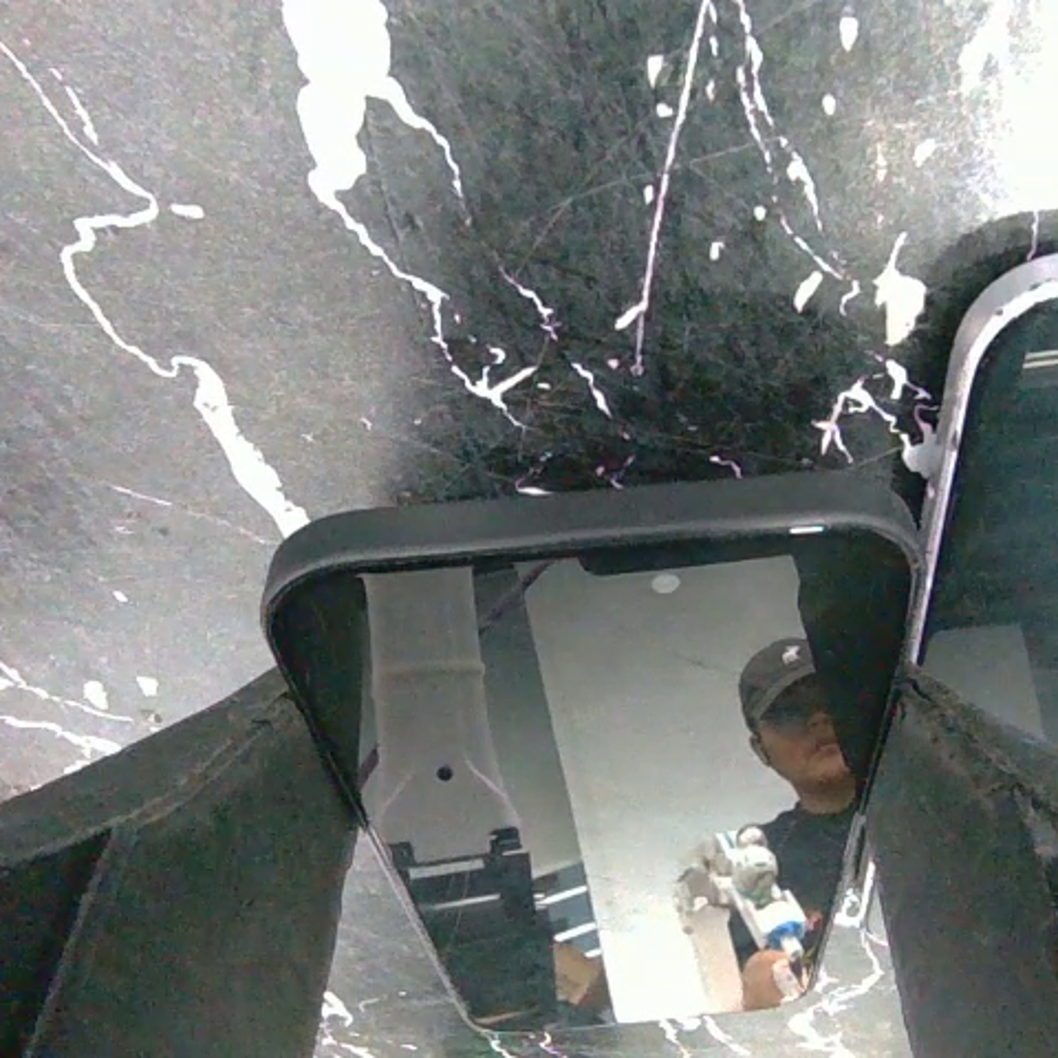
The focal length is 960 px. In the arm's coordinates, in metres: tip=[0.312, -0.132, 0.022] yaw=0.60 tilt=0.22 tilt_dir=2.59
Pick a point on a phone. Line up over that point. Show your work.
Phone: at (594, 662)
Spot straight below the gripper: (613, 651)
Offset right in the picture ~ 0.001 m
Offset up in the picture ~ 0.026 m
Picture right, in the arm's axes = (cos(yaw), sin(yaw)) = (cos(0.60), sin(0.60)) = (0.825, 0.565)
Picture up, in the arm's axes = (-sin(yaw), cos(yaw)) = (-0.565, 0.825)
Move = offset right * picture right + offset up * picture up = 0.001 * (0.825, 0.565) + 0.026 * (-0.565, 0.825) = (-0.014, 0.022) m
Target = tip + move = (0.312, -0.132) + (-0.014, 0.022) = (0.298, -0.110) m
Distance to move = sqrt((-0.014)**2 + 0.022**2) = 0.026 m
Lined up to begin with (within 0.02 m)? 0.026 >= 0.02, so no
